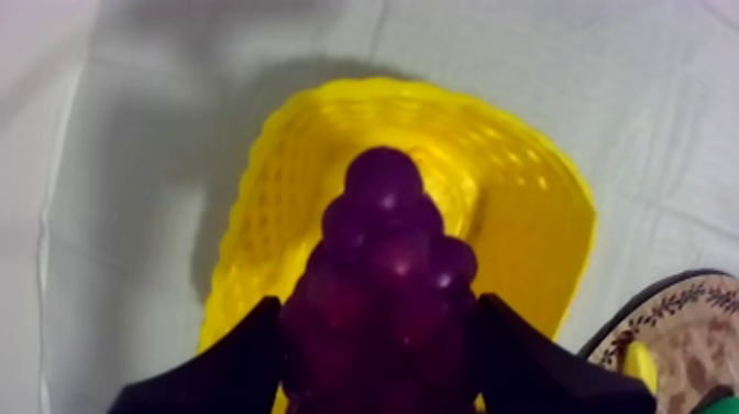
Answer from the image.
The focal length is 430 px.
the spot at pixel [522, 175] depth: 0.264 m.
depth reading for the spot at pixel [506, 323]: 0.101 m.
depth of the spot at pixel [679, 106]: 0.308 m.
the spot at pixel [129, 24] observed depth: 0.305 m.
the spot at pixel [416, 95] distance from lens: 0.206 m.
